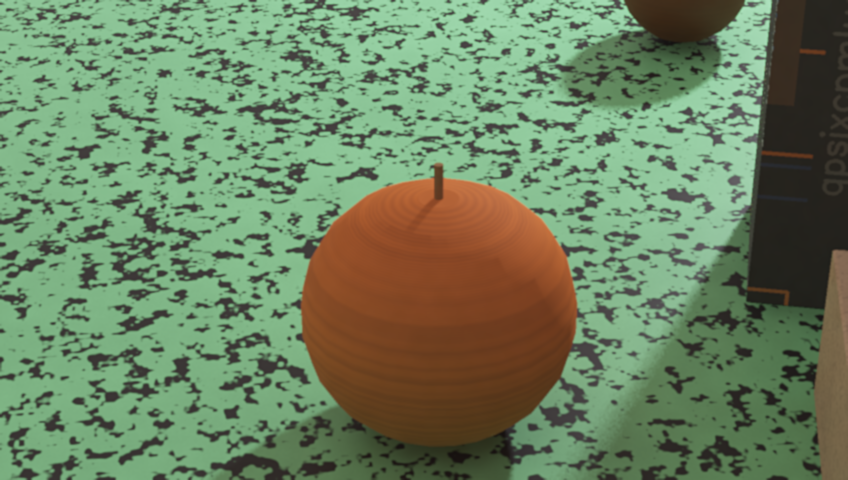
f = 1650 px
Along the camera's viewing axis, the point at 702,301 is 21 in out.
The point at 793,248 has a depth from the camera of 21 in.
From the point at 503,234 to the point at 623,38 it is 12 in.
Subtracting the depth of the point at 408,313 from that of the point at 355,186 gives 7 in.
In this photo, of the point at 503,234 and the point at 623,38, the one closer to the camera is the point at 503,234.
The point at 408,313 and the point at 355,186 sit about 7 in from each other.
